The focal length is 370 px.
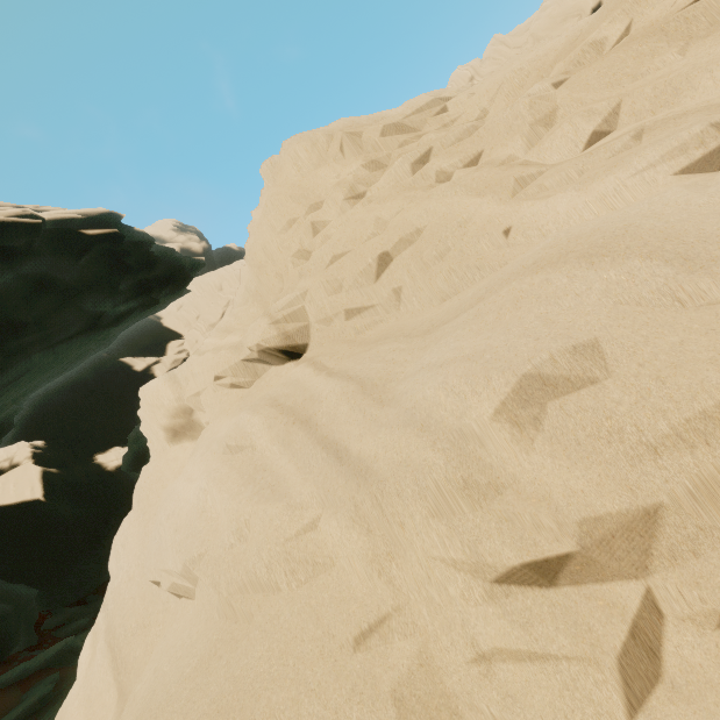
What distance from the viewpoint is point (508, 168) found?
3338mm

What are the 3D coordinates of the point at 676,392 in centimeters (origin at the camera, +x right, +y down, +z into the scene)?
(124, 13, 147)

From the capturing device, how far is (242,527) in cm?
268

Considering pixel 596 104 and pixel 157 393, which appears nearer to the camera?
pixel 596 104

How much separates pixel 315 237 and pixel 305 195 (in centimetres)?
89

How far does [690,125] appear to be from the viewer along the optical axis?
7.53 ft

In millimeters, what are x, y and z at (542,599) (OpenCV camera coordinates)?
(820, 1075, 1683)

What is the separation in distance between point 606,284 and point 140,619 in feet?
16.9

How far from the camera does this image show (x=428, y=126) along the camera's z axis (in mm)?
4960

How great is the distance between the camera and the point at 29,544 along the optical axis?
26.6 m

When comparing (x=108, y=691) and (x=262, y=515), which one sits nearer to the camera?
(x=262, y=515)

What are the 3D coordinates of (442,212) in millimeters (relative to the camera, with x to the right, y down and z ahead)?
(774, -1389, 3484)

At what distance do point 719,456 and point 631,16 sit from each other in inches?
158

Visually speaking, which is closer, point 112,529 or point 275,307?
point 275,307

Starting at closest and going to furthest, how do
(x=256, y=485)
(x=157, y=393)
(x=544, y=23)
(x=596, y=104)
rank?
(x=256, y=485), (x=596, y=104), (x=157, y=393), (x=544, y=23)

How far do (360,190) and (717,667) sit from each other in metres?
4.84

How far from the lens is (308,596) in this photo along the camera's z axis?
85.6 inches

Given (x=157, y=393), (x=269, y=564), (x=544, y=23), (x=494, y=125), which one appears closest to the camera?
(x=269, y=564)

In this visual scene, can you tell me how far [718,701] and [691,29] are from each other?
168 inches

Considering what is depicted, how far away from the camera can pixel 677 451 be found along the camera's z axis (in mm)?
1468

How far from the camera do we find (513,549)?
1.65m

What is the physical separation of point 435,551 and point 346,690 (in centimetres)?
78

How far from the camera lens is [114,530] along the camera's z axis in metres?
35.3
